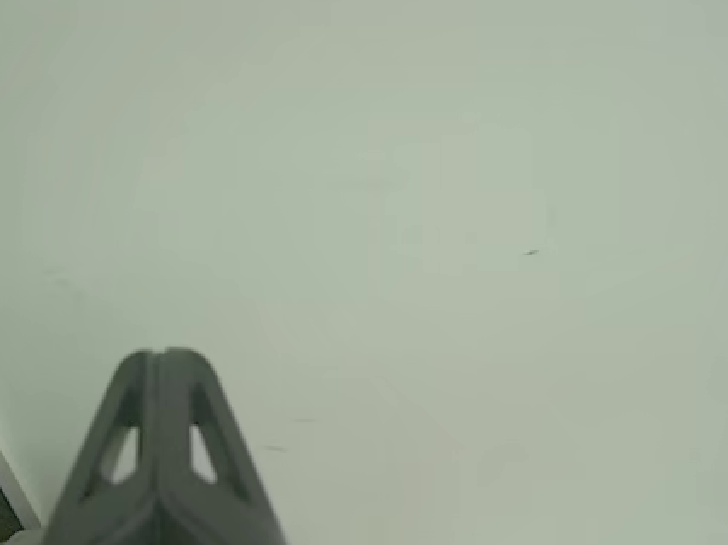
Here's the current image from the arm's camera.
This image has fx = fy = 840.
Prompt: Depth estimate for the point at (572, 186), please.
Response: 26.5 inches

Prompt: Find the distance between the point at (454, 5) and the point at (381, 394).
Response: 12.9 inches

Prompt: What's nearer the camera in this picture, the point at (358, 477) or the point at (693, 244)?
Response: The point at (693, 244)

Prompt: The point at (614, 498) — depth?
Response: 29.5 inches

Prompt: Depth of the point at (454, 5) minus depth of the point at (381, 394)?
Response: -6.0 inches

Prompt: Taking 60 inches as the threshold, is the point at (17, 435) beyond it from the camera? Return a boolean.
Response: False

